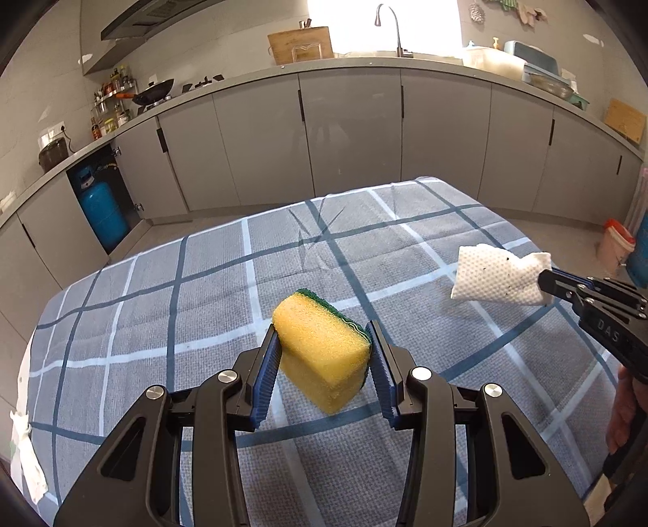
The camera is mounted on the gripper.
the point at (336, 422) depth value - 158 millimetres
the point at (345, 140) depth value - 1008 millimetres
the point at (279, 277) depth value - 271 millimetres
the point at (424, 172) depth value - 1047 millimetres
the point at (219, 359) depth value - 207 millimetres
the point at (286, 102) depth value - 913 millimetres
the point at (127, 282) depth - 302 millimetres
